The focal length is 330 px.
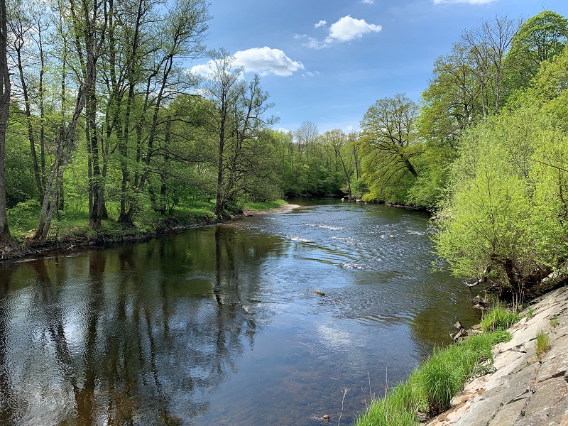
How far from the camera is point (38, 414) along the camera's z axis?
5305 mm

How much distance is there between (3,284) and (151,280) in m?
4.89

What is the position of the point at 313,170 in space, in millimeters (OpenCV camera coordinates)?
(6637, -9676, 74500)

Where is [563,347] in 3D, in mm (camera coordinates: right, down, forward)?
(3798, 1829, 4496)

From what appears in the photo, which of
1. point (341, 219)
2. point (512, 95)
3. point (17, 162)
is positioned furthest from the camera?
point (341, 219)

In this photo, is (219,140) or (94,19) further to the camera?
(219,140)

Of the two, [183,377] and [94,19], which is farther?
[94,19]

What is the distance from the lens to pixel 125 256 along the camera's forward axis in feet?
54.6

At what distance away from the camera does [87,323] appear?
8836 mm

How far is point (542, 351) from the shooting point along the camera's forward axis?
185 inches

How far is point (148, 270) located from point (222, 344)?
25.3ft

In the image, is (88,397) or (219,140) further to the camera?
(219,140)

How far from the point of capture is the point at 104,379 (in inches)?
248

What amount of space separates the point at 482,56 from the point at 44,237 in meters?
31.7

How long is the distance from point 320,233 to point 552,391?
2080cm

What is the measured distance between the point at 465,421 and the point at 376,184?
42.8 m

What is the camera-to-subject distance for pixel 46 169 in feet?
65.1

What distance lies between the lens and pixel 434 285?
40.2ft

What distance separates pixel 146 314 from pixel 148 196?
571 inches

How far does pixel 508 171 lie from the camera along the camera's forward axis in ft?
36.9

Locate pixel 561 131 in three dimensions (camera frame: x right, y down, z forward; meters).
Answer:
(9.56, -2.80, 11.40)

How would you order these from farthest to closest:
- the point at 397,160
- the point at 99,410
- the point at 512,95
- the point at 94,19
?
the point at 397,160
the point at 512,95
the point at 94,19
the point at 99,410

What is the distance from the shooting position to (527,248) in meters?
8.50
